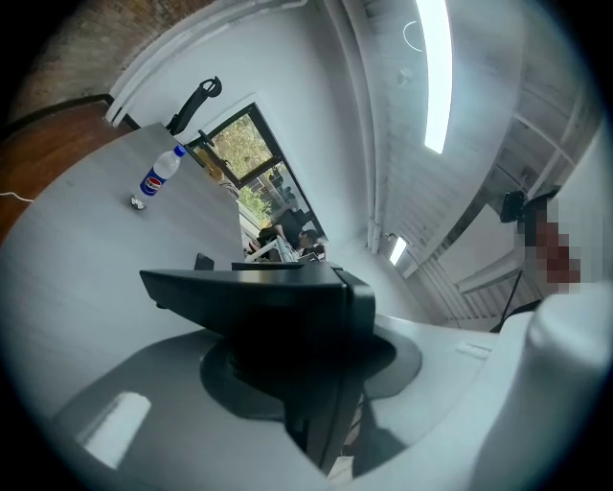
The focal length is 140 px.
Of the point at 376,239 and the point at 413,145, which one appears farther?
the point at 376,239

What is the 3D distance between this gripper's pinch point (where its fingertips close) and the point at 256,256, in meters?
1.803

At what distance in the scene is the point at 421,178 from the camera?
5.686 ft

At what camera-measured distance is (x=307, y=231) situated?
2.249m

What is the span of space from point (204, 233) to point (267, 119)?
1812 mm

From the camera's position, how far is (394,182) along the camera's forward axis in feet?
7.718

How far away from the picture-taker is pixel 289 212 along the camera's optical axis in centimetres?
225.3

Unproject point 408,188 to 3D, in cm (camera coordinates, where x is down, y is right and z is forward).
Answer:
(-93.0, 173.2, 210.7)

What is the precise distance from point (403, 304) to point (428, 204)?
2880mm

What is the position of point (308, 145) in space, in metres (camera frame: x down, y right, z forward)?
(-1.513, 0.019, 2.002)

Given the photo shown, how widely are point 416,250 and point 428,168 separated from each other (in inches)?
75.62

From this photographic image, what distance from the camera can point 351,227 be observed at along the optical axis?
4389 mm

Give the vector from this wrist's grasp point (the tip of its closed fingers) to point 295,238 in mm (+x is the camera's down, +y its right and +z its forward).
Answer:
(-120, -199, 2150)

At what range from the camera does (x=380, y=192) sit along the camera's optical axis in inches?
92.25

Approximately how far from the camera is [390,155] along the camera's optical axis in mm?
2030

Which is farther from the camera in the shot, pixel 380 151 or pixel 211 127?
pixel 380 151

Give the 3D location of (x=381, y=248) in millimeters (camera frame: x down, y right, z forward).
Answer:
(194, 2246, 4102)

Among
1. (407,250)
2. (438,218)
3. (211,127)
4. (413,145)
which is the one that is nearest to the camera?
(211,127)

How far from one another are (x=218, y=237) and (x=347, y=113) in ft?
8.137

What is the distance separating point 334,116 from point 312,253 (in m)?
2.071

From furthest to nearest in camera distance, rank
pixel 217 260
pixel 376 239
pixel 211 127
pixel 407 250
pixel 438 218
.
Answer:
1. pixel 376 239
2. pixel 407 250
3. pixel 438 218
4. pixel 211 127
5. pixel 217 260

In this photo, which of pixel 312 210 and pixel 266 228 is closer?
pixel 266 228

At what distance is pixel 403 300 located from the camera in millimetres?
3445

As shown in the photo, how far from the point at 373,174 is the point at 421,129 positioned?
1.012 metres

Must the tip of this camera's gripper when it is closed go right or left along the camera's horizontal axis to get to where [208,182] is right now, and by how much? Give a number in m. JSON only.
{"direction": "left", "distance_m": 0.660}

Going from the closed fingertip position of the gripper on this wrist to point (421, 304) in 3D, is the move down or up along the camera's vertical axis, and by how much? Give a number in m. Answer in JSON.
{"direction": "down", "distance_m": 1.639}

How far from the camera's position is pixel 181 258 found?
1.318 feet
